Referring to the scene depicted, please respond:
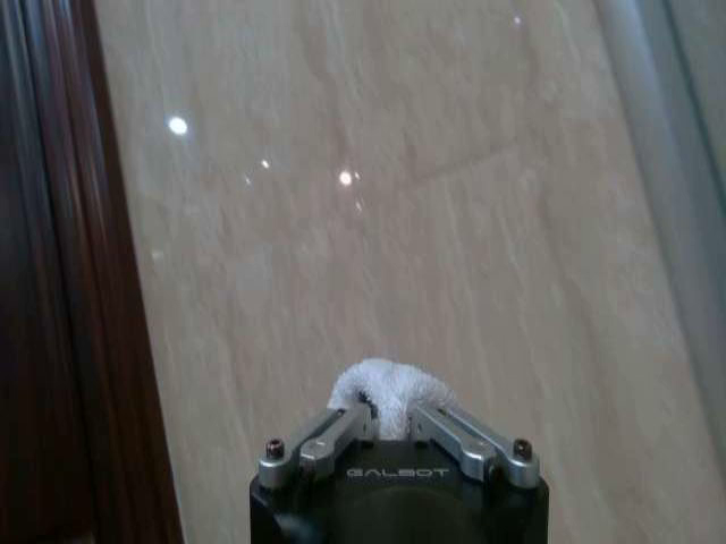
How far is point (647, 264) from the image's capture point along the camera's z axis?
292 mm

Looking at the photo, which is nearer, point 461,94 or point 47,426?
point 461,94

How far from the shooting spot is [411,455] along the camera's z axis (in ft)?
0.453

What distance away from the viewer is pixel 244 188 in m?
0.351

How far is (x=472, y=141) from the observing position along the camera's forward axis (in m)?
0.325

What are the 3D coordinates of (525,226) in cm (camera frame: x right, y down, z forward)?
(13.2, -3.2, 31.1)

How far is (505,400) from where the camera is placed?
0.300m

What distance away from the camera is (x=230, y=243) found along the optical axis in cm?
34.9

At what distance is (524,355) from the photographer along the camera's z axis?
0.301 meters

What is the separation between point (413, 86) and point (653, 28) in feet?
0.605

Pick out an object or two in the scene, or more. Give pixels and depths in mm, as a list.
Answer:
- glossy tile [340, 177]: 339 mm

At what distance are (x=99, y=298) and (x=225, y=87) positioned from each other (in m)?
0.195

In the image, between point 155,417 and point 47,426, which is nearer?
point 155,417

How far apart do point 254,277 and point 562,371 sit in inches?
10.66

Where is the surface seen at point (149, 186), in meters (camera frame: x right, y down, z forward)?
(-0.220, -0.067, 0.367)

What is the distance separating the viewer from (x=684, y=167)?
0.271 m

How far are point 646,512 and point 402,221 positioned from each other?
253 millimetres
